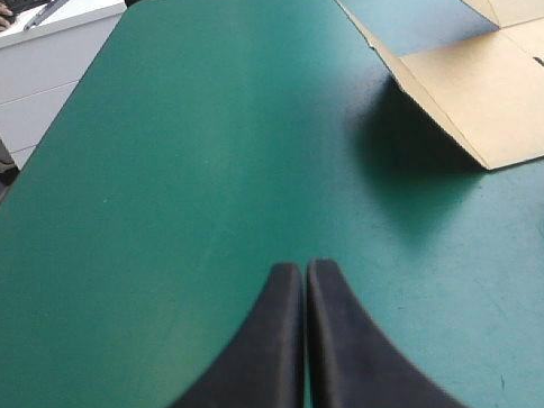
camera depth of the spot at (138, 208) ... 0.411 meters
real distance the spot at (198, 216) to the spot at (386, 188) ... 0.133 meters
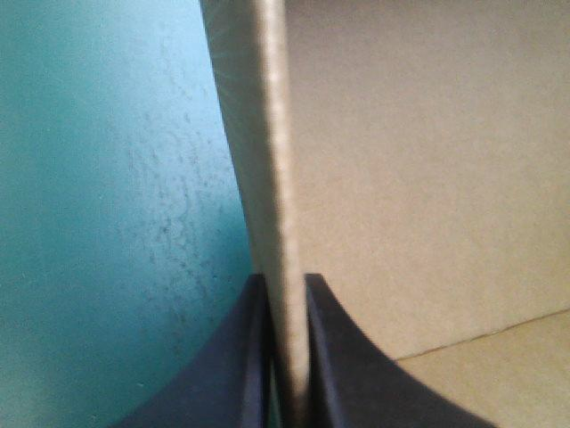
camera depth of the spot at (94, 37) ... 0.312 meters
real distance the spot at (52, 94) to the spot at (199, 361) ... 0.274 meters
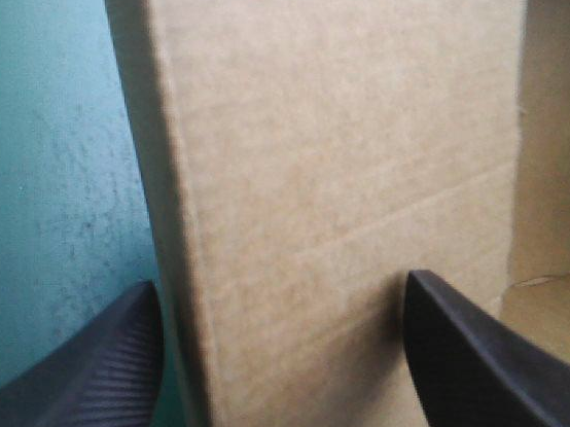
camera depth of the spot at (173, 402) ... 0.296 meters
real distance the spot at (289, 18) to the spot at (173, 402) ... 0.257 meters
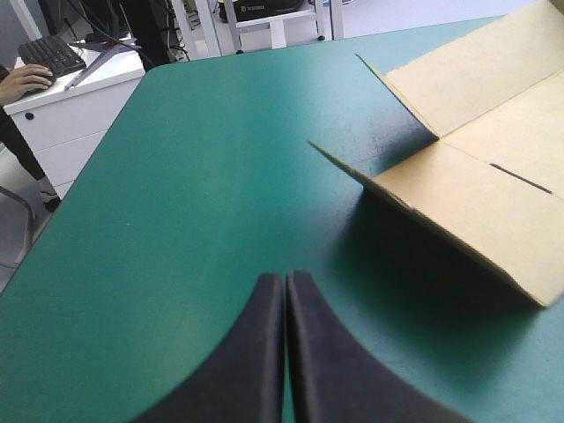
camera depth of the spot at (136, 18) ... 1.346 meters
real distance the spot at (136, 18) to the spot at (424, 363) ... 1.352 meters
